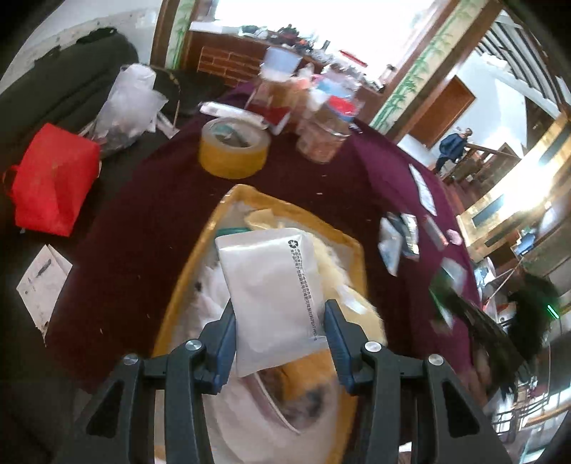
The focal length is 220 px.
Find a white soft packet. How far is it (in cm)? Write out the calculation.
Position in the image: (271, 286)
Edge pixels: (233, 306), (323, 292)
Apparent span = sqrt((323 - 233)^2 + (306 - 292)^2) = 91 px
Real span: about 4.9 cm
Depth = focal length * real span / apparent span = 220 * 4.9 / 91 = 11.8 cm
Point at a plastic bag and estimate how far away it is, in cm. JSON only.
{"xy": [125, 104], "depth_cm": 50.4}
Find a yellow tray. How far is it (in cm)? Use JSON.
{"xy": [286, 211], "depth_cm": 27.2}
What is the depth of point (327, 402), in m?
0.17
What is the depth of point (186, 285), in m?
0.17
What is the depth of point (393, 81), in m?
0.88
